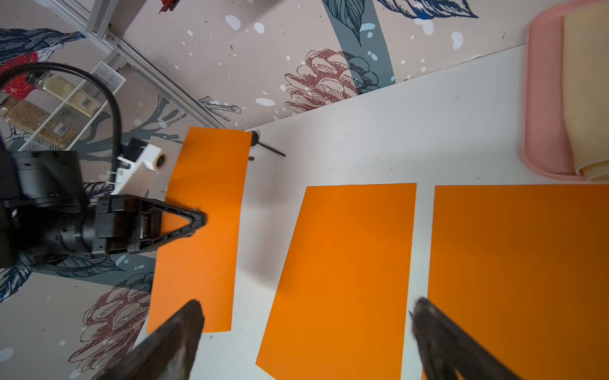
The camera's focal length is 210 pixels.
For the paper seen at <519, 271> to be deleted by the crop, which half of the frame should be trimmed off, left or right?
right

Which border of the image, left or right, is nearer to the paper seen at <519, 271>?
right

